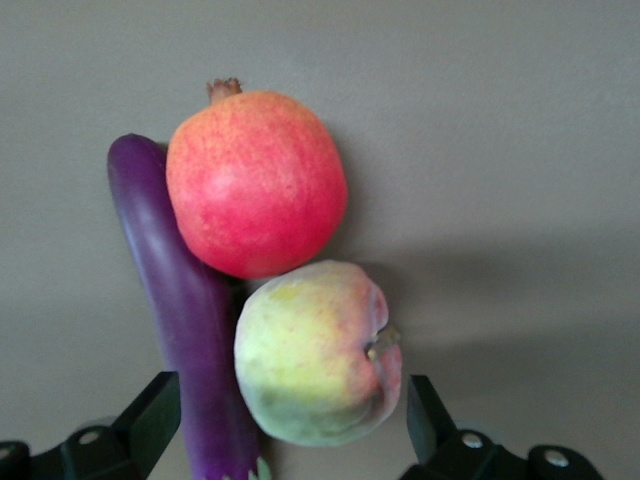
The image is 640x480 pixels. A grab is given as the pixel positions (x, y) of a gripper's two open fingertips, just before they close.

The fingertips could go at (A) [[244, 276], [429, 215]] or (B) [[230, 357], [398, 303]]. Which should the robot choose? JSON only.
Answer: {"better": "B", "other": "finger_hits_object"}

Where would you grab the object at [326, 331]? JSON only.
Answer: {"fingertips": [[215, 335], [401, 273]]}

